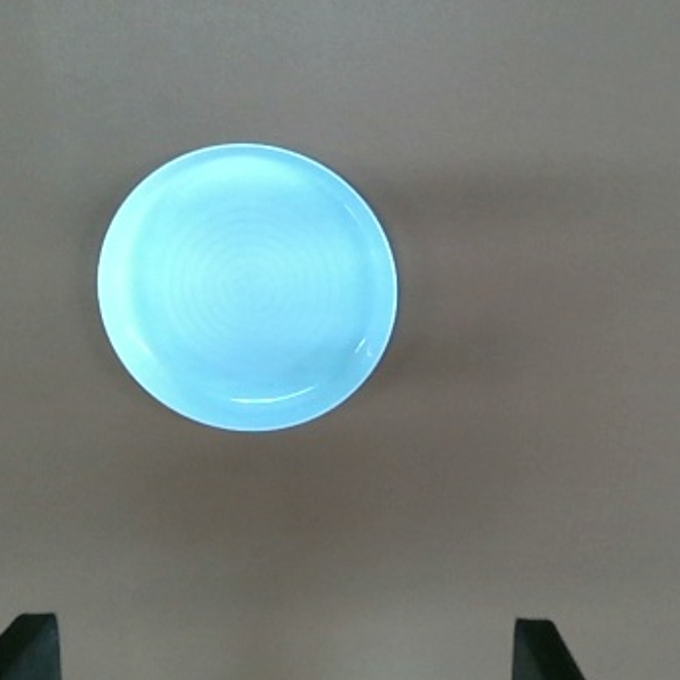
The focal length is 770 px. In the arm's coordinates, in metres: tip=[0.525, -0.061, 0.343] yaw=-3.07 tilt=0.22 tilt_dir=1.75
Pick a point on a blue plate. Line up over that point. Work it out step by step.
Blue plate: at (246, 268)
Going straight down, the gripper lands at: (308, 273)
Error right in the image ≈ -0.039 m
Error up in the image ≈ 0.004 m
Image right, in the arm's axes = (cos(yaw), sin(yaw)) = (cos(-3.07), sin(-3.07)) = (-0.997, -0.072)
Image up, in the arm's axes = (-sin(yaw), cos(yaw)) = (0.072, -0.997)
Move = error right × image right + error up × image up = -0.039 × (-0.997, -0.072) + 0.004 × (0.072, -0.997) = (0.039, -0.001) m
New position = tip + move = (0.525, -0.061) + (0.039, -0.001) = (0.564, -0.062) m
Length of the move = √(0.039² + (-0.001)²) = 0.039 m
Lined up to begin with (within 0.02 m)? 0.039 ≥ 0.02, so no
